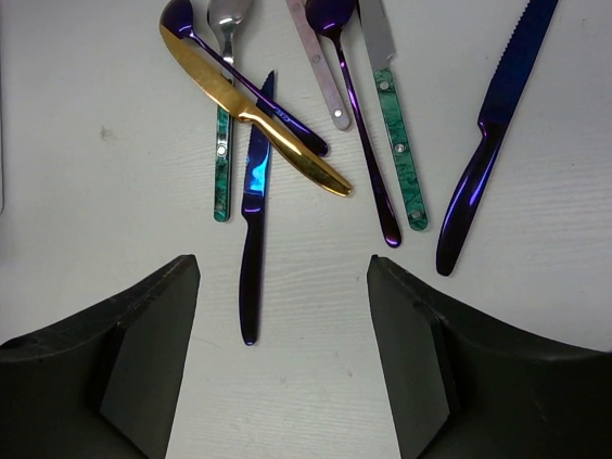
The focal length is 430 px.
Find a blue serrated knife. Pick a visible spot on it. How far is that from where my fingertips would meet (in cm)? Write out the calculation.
Where the fingertips would meet: at (280, 265), depth: about 14.9 cm
Blue serrated knife: at (512, 74), depth: about 26.9 cm
Forward = object depth - fingertip depth = 26.9 - 14.9 = 12.0 cm
Right of the fingertips: about 14.8 cm
Down from the fingertips: about -10.4 cm
Distance = sqrt(forward^2 + right^2 + down^2) = sqrt(12.0^2 + 14.8^2 + (-10.4)^2) = 21.7 cm
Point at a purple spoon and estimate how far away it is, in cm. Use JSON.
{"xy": [331, 3], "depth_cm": 30.8}
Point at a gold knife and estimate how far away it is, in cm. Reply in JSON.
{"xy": [309, 164], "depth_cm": 31.6}
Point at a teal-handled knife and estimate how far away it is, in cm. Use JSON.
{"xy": [374, 22], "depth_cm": 30.5}
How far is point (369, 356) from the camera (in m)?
0.30
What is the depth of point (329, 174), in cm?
31.0
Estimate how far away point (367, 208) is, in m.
0.30
